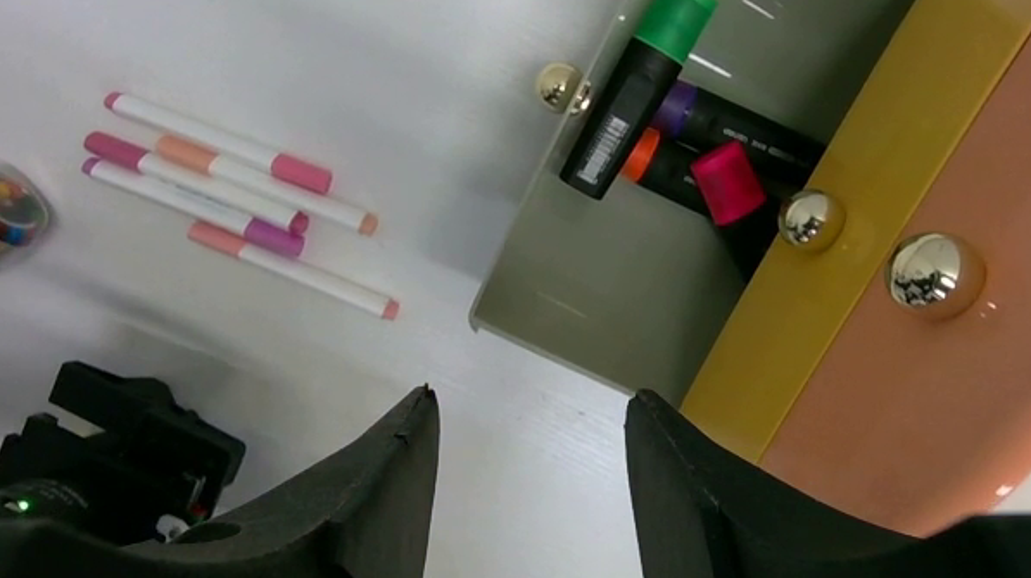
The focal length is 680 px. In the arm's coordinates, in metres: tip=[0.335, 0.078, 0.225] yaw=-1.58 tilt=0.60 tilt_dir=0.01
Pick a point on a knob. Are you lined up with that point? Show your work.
Knob: pixel (933, 270)
Spot straight below the gripper: (540, 232)
Error right in the image ≈ 0.100 m
Error up in the image ≈ 0.024 m (measured in the arm's xy plane; from this camera angle, the point appears below the landing spot)
Image right, in the arm's axes = (cos(yaw), sin(yaw)) = (cos(-1.58), sin(-1.58)) = (-0.009, -1.000)
Image up, in the arm's axes = (-sin(yaw), cos(yaw)) = (1.000, -0.009)
Move = error right × image right + error up × image up = 0.100 × (-0.009, -1.000) + 0.024 × (1.000, -0.009) = (0.023, -0.100) m
New position = tip + move = (0.335, 0.078) + (0.023, -0.100) = (0.358, -0.022) m
Distance to move = √(0.023² + (-0.100)²) = 0.103 m
Lined up (within 0.02 m)? 0.103 ≥ 0.02, so no
